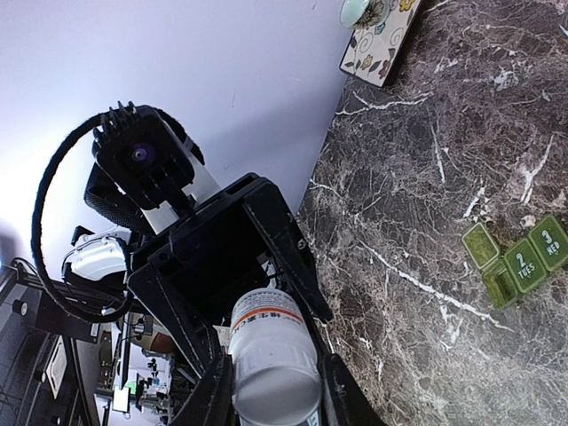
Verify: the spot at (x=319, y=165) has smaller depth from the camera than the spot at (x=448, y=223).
No.
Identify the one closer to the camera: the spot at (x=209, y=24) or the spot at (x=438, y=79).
The spot at (x=438, y=79).
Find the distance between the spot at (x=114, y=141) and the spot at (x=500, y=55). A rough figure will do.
380 millimeters.
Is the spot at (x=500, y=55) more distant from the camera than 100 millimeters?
Yes.
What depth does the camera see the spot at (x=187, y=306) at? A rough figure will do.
148 millimeters.
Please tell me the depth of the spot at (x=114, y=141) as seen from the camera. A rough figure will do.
122 millimeters.
